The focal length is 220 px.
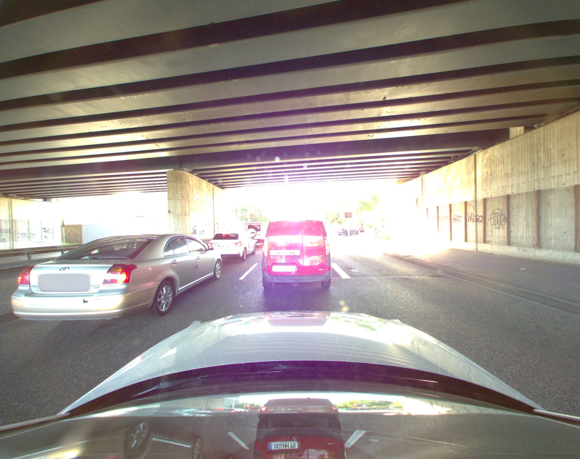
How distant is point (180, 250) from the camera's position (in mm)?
4624

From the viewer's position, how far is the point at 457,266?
723 centimetres

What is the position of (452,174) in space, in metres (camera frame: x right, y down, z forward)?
(8.55, -2.88, 11.72)

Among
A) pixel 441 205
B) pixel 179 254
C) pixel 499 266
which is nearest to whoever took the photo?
pixel 179 254

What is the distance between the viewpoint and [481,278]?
5.73m

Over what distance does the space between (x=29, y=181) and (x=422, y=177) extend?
1097 inches

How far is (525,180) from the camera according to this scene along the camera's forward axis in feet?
26.2

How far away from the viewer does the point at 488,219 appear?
31.4ft

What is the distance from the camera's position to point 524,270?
6.16 metres

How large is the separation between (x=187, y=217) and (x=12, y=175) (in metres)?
14.1

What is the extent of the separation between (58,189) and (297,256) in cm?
2425

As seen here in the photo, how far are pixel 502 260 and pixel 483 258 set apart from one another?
592mm

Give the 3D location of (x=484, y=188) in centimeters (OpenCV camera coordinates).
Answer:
(855, -176, 973)

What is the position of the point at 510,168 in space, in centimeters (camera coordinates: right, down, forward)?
(850, -230, 853)

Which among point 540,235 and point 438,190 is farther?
point 438,190

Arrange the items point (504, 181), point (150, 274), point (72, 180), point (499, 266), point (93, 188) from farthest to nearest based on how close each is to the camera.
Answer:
1. point (93, 188)
2. point (72, 180)
3. point (504, 181)
4. point (499, 266)
5. point (150, 274)

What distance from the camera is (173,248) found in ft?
16.4

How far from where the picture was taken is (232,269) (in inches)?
324

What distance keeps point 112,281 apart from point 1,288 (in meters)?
5.01

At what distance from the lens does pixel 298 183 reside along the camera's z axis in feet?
62.7

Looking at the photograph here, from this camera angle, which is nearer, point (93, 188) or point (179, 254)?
point (179, 254)

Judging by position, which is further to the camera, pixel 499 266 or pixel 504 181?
pixel 504 181

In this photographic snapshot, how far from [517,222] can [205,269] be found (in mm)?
11262
